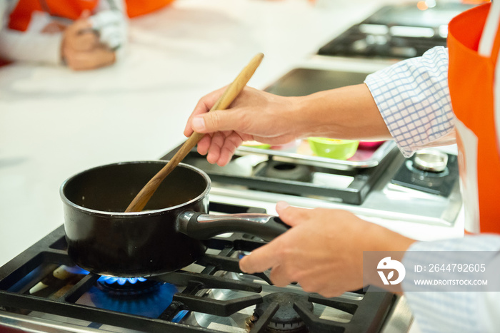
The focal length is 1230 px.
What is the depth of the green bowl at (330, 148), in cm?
174.9
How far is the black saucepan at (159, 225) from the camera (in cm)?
135.8
